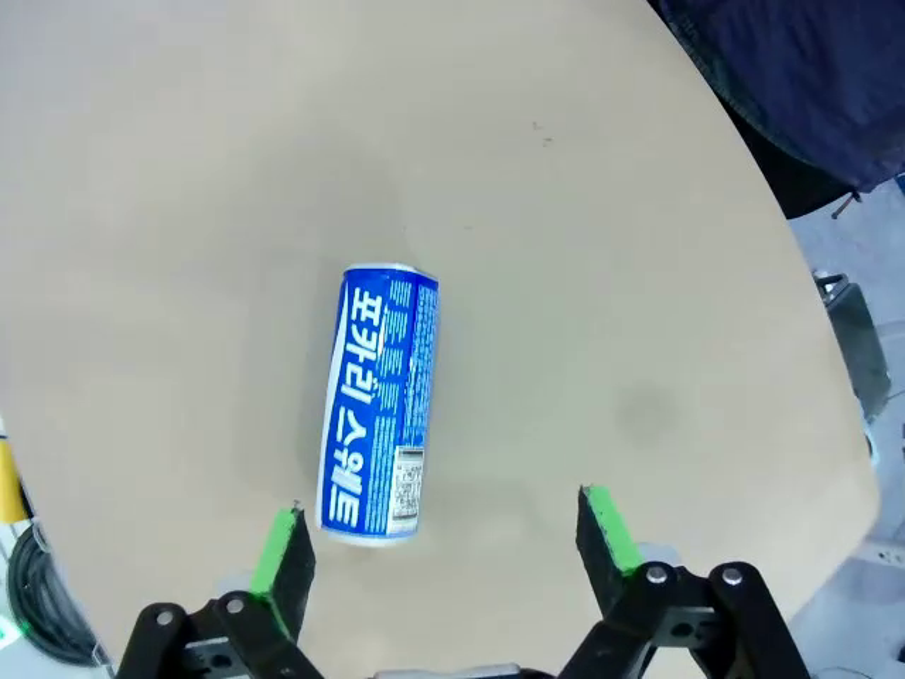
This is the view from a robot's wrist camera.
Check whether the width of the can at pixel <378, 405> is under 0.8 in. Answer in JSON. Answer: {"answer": false}
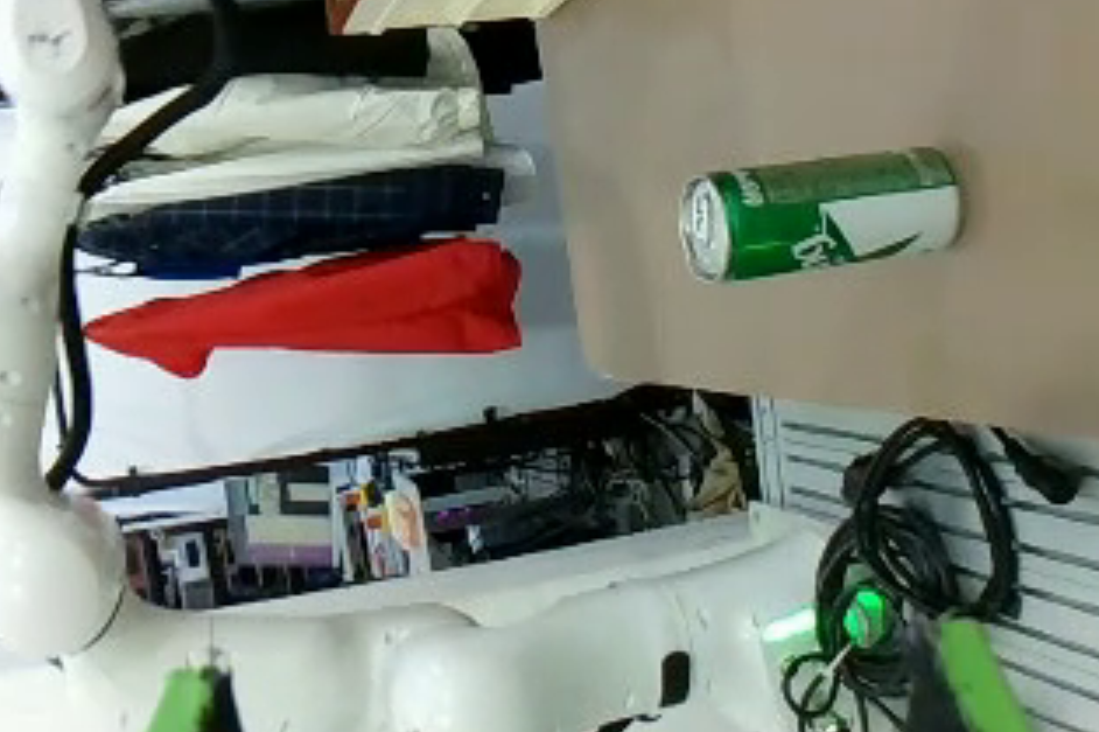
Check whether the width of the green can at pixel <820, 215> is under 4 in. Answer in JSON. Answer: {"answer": true}
